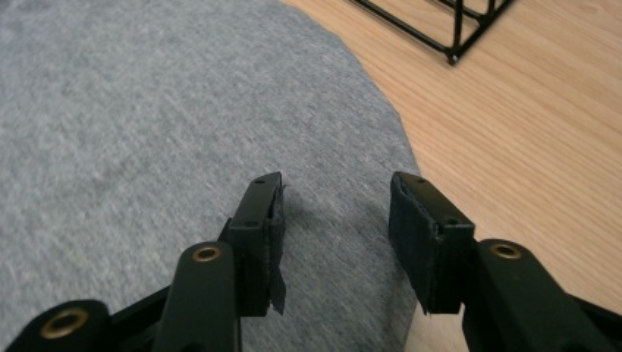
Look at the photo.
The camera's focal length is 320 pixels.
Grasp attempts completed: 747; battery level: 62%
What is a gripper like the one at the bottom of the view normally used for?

It is used for grasping and holding objects so they can be moved.

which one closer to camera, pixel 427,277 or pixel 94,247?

Pixel 427,277.

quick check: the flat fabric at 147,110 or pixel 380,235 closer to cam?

Pixel 380,235.

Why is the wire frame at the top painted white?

It isn't white; it's black.

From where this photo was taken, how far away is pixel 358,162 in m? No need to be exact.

Approximately 0.11 m.

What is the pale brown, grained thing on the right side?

A wood-look surface, likely a tabletop.

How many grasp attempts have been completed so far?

747 grasp attempts have been completed.

